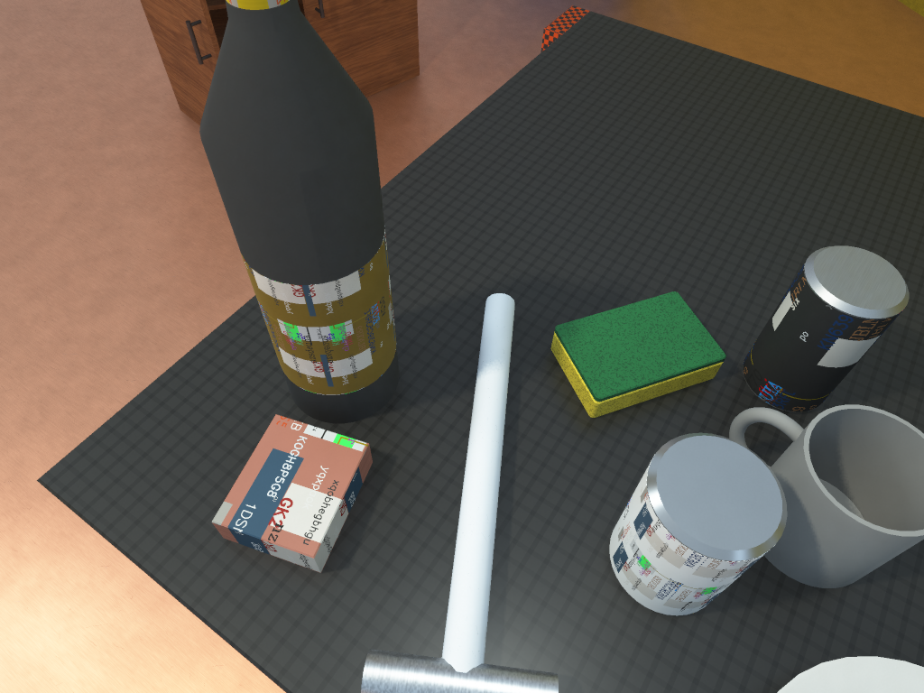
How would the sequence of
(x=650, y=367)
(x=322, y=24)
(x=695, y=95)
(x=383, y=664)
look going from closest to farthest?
1. (x=383, y=664)
2. (x=650, y=367)
3. (x=695, y=95)
4. (x=322, y=24)

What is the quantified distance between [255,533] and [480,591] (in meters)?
0.146

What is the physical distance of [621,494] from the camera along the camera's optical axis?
0.460 meters

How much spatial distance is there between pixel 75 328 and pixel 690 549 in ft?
4.930

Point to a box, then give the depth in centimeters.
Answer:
(295, 493), 42.4 centimeters

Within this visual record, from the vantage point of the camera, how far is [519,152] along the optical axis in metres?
0.699

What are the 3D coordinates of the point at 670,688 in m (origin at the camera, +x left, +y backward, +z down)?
(-0.125, -0.385, 0.205)

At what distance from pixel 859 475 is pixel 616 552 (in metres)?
0.181

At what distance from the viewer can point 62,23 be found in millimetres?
2276

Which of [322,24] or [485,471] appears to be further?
[322,24]

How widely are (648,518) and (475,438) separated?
0.473 feet

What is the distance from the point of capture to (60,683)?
1019 mm

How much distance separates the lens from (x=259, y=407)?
0.498 m

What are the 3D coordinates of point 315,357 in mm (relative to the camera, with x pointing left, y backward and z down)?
(96, -423, 7)

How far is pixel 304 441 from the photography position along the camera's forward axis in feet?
1.466

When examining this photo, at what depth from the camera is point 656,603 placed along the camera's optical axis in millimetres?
396

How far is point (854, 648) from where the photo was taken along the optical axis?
15.77 inches

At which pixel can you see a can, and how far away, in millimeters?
(824, 327), 428 millimeters

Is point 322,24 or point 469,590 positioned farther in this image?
point 322,24
